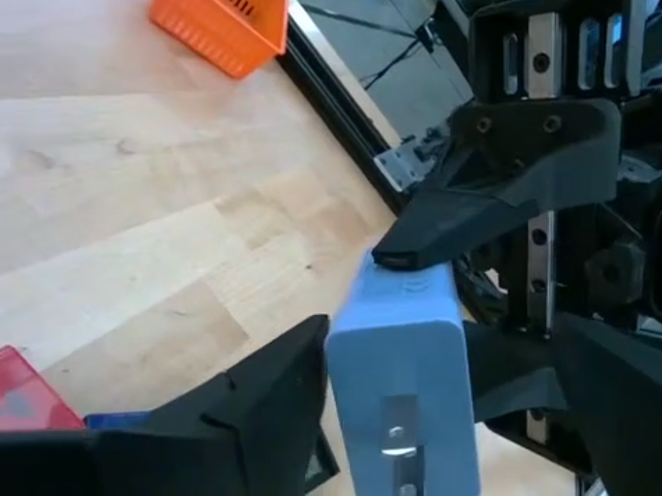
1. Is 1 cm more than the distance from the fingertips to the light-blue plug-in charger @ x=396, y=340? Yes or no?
No
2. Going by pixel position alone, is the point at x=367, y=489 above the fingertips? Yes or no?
No
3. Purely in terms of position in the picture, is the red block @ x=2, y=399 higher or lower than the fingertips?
Lower
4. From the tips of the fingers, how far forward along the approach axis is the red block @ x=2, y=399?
Approximately 3.6 cm
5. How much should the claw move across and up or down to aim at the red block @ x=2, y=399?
15.3 cm left, then 5.0 cm down
